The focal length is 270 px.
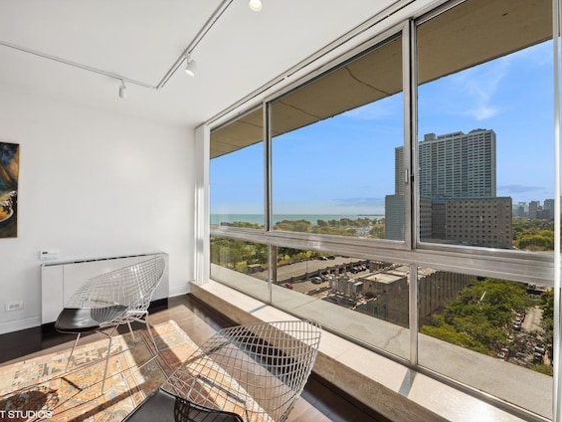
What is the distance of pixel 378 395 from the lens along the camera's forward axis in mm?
1776

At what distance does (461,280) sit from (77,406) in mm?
2737

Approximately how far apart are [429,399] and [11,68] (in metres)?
4.44

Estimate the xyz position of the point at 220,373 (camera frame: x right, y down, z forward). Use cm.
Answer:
(-45, 121, 203)

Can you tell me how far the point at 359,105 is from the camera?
2.28 m

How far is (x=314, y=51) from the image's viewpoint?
2383 millimetres

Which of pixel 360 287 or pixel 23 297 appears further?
pixel 23 297

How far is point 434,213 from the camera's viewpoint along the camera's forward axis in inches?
72.2

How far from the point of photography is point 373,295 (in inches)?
86.1

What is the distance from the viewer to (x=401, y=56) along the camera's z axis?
6.59 ft

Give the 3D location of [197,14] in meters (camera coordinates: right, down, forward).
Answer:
(-0.59, -1.39, 1.93)

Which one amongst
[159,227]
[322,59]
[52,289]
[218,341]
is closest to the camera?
[218,341]

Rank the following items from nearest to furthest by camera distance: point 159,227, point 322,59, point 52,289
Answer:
point 322,59, point 52,289, point 159,227

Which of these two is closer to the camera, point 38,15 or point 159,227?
point 38,15

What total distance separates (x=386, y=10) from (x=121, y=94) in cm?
259

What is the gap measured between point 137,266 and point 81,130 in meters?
2.01

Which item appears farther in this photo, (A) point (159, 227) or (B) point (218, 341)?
(A) point (159, 227)

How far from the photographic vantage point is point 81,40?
7.29 feet

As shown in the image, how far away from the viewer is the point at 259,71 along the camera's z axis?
272 cm

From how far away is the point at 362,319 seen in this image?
2268mm

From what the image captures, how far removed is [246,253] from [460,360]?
2.58 meters

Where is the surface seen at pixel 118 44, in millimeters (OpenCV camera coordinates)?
(-1336, -1376, 2280)

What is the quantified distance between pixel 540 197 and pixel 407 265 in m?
0.86
